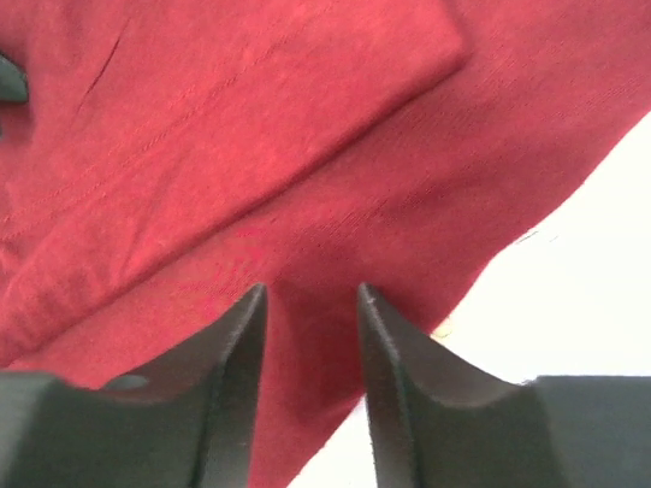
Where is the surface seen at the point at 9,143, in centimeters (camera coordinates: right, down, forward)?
(-13.8, -4.4, 20.1)

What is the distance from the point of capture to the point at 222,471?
0.277 ft

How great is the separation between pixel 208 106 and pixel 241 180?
0.030 m

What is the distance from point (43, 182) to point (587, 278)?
7.89 inches

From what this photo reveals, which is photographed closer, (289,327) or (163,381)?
(163,381)

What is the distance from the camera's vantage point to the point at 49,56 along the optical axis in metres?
0.192

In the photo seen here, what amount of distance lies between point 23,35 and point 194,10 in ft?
0.278

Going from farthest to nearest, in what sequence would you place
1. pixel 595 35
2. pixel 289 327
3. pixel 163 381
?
pixel 289 327 → pixel 595 35 → pixel 163 381

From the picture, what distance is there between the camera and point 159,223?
17.0 cm

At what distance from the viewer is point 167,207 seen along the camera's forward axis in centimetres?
16.9

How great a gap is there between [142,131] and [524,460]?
0.559 feet

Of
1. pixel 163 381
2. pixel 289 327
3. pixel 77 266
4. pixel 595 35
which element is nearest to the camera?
pixel 163 381

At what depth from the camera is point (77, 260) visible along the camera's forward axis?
18.2 cm

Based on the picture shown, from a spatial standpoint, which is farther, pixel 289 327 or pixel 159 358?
pixel 289 327

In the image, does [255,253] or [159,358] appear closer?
[159,358]

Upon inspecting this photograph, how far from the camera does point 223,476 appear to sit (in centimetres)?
8.6

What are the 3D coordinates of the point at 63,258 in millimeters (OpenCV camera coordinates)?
(-104, 6, 184)

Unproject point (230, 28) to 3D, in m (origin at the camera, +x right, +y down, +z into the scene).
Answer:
(-0.034, -0.076, 0.165)

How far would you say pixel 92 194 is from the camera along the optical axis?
0.593ft

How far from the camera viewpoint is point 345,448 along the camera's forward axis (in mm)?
162

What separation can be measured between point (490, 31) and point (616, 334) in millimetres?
94

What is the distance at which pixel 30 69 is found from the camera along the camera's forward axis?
0.196m

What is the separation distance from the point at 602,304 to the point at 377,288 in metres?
0.065
